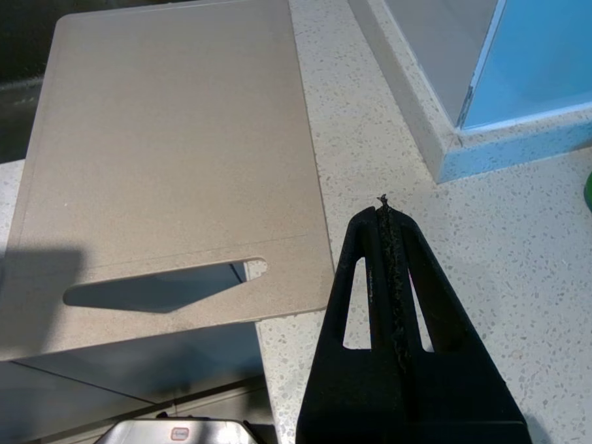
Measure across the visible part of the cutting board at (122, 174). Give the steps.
Physical size ≈ 24.4 cm
Edge pixels: (19, 191), (311, 143)
Apparent size = √((311 - 19)² + (191 - 143)²) = 296 px
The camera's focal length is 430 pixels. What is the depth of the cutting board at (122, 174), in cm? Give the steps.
Depth = focal length × physical size / apparent size = 430 × 24.4 / 296 = 35.4 cm
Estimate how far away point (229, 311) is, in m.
0.298
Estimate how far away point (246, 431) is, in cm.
76.2
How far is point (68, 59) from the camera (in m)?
0.429
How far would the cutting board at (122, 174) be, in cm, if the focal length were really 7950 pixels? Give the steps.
Depth = focal length × physical size / apparent size = 7950 × 24.4 / 296 = 655.3 cm
